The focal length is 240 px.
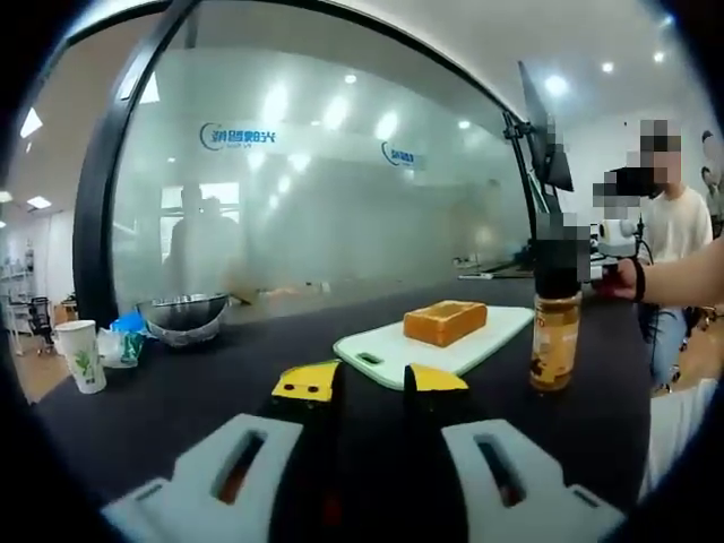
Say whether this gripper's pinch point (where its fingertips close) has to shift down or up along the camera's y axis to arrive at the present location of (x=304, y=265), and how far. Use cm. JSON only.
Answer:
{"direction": "up", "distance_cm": 3.9}

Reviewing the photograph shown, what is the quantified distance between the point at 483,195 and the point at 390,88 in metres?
0.81

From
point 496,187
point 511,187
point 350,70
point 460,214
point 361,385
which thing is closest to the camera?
point 361,385

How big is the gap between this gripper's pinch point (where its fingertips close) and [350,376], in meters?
0.14

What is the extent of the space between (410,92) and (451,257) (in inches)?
34.57

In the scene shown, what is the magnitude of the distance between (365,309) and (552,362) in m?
0.51

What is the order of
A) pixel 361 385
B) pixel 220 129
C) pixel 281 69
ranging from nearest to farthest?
pixel 361 385, pixel 220 129, pixel 281 69

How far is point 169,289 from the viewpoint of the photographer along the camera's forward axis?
1.503 feet

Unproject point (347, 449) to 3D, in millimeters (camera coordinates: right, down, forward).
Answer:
(-14, 123, 120)

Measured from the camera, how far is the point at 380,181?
853mm

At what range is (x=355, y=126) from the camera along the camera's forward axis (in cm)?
80.3

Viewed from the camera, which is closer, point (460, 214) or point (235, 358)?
point (235, 358)

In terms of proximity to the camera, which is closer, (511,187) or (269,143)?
(269,143)

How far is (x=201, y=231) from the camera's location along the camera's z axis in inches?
20.31

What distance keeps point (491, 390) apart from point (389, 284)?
70.0 centimetres

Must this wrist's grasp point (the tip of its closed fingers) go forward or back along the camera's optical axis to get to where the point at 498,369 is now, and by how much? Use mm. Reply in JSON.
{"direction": "forward", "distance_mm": 69}

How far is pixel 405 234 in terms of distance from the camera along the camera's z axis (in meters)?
0.91

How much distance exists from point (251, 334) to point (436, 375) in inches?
17.64

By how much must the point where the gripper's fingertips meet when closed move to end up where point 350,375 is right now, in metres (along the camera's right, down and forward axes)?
(-0.018, 0.073, 0.115)

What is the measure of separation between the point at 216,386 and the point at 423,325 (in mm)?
272

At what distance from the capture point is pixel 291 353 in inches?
12.51

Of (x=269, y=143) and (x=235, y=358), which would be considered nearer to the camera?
(x=235, y=358)

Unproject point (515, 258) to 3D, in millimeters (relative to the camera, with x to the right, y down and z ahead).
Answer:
(1065, -22, 1514)

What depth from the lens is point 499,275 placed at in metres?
0.81

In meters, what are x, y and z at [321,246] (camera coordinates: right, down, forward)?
(-0.144, -0.047, 0.716)

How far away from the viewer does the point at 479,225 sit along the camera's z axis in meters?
1.24

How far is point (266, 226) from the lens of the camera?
0.62 m
